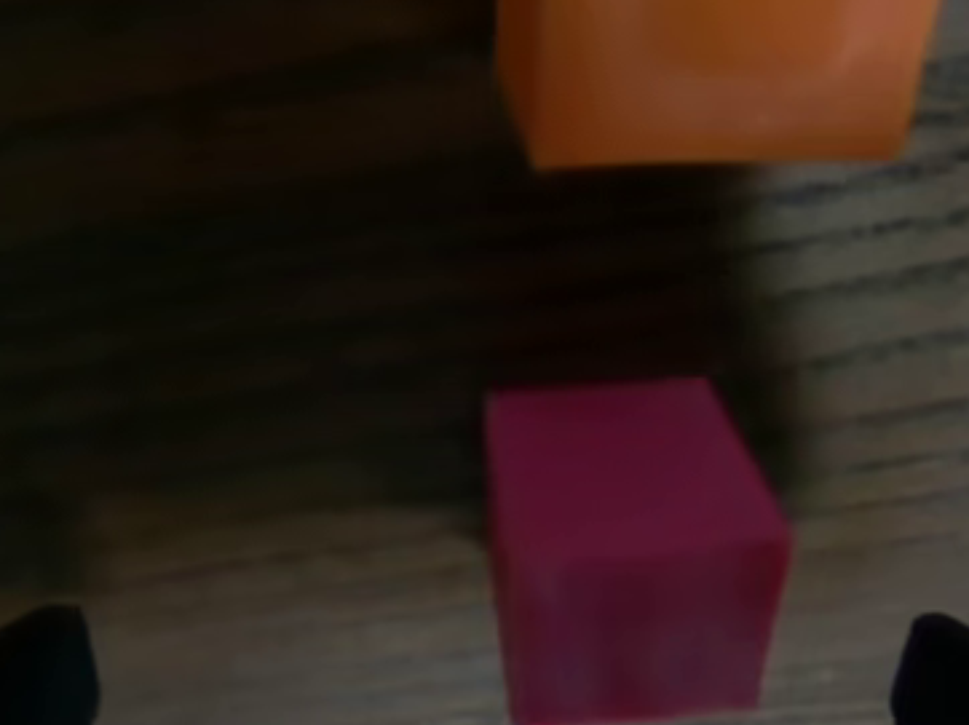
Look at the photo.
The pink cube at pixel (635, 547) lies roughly 3.0 centimeters from the fingertips.
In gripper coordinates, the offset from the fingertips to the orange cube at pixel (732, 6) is 1.5 centimeters to the right, 7.0 centimeters up and 1.4 centimeters back.
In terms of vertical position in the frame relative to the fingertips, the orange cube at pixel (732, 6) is further up.
